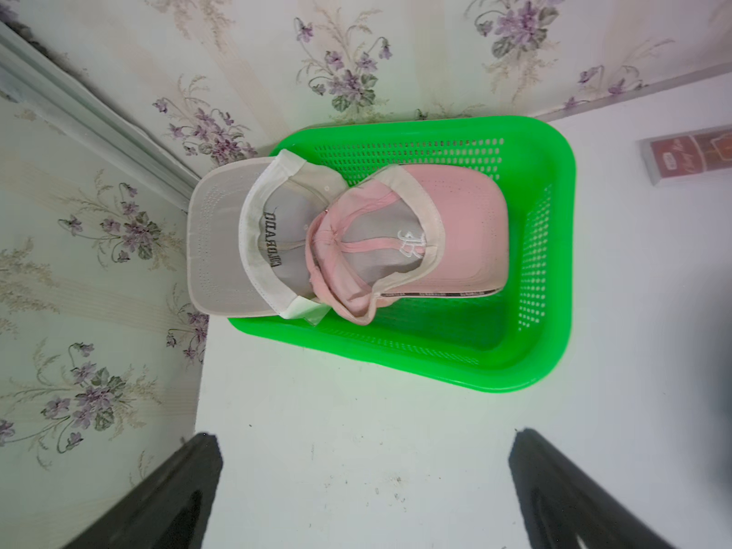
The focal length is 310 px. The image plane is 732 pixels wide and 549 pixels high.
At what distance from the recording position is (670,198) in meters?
0.342

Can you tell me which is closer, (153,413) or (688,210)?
(688,210)

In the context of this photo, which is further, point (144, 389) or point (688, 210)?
point (144, 389)

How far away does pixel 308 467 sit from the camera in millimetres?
375

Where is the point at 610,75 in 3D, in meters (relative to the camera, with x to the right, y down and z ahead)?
(0.321, -0.245, 0.402)

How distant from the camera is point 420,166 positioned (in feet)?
1.291

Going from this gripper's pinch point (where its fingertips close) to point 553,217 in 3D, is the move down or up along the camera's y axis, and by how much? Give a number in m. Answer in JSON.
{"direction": "up", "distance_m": 0.099}

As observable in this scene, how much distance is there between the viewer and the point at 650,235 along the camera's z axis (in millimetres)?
337

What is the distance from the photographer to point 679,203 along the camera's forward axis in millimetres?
338

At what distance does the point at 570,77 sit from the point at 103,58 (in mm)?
591

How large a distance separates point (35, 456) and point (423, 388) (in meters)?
0.421

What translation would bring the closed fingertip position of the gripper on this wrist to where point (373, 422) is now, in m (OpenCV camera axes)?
(0.008, 0.115, 0.272)

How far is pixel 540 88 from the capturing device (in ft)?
1.363

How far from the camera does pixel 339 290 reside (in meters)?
0.369

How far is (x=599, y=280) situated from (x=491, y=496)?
24.2cm

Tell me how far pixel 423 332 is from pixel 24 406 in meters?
0.437

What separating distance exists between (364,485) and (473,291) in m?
0.237

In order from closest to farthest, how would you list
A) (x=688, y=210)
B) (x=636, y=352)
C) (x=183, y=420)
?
1. (x=636, y=352)
2. (x=688, y=210)
3. (x=183, y=420)

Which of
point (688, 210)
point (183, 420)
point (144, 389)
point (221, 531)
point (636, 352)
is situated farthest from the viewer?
point (183, 420)

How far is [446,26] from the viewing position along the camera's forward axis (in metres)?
0.351

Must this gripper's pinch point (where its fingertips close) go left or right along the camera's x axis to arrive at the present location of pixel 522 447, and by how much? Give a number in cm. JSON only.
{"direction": "right", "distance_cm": 4.6}

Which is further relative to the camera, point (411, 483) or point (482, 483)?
point (411, 483)

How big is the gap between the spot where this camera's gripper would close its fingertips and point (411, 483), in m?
0.294

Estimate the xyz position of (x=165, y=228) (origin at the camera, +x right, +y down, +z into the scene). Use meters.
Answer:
(-0.333, -0.072, 0.510)

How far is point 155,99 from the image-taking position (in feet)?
1.378

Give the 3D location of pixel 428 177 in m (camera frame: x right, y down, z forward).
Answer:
(0.080, -0.116, 0.393)

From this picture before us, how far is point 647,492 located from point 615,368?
0.100m
